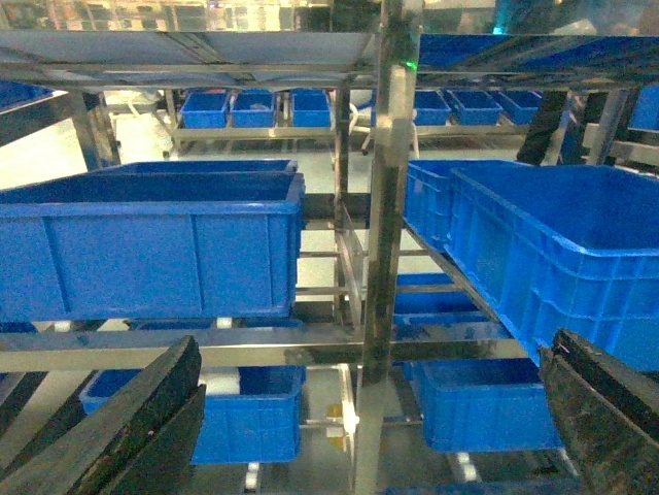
How much does the wrist need to advance for the fingertips to be even with the blue crate at (554, 242), in meters? Number only. 0.321
How far to the left or right of where the gripper is pointing is the blue crate at (554, 242), in meters? Number only. Count right as positive. 0.228
